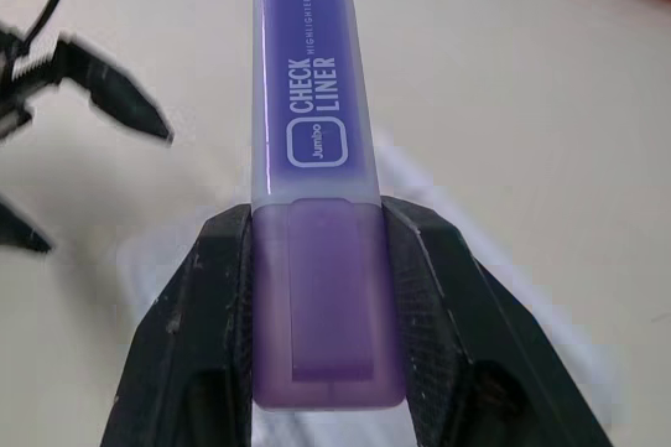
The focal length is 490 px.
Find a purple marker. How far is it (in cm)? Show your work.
Position in the image: (313, 180)
Endpoints: (252, 175), (376, 174)
Size in pixels = sqrt((376 - 252)^2 + (175 - 174)^2) = 124 px
Physical size ≈ 2.4 cm
Depth = focal length * physical size / size in pixels = 490 * 2.4 / 124 = 9.5 cm
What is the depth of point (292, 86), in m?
0.10
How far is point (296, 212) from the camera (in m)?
0.09
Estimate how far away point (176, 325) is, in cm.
6.3
